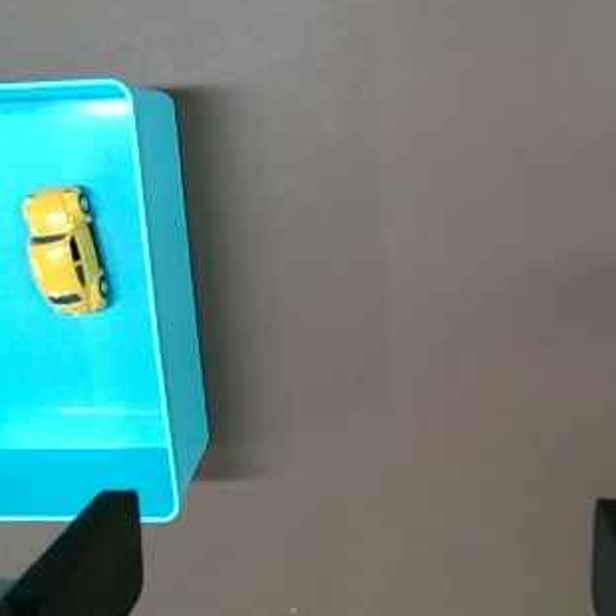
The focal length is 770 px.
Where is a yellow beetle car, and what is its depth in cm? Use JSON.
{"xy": [68, 273], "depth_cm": 60.2}
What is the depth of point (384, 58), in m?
0.58
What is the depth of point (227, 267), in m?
0.63
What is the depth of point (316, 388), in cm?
64.2
